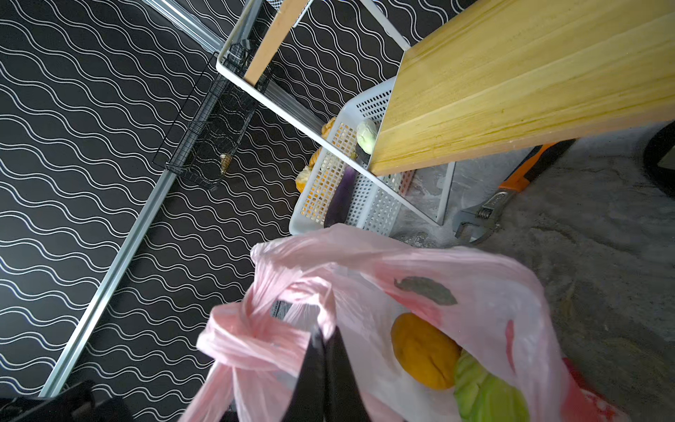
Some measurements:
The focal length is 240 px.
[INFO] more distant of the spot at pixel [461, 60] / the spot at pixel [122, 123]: The spot at pixel [122, 123].
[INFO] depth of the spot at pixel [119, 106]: 58 cm.
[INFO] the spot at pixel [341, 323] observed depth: 18 cm.
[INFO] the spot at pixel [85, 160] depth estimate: 54 cm.
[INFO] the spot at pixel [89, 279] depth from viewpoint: 54 cm.
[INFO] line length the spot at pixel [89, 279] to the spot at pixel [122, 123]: 35 cm.
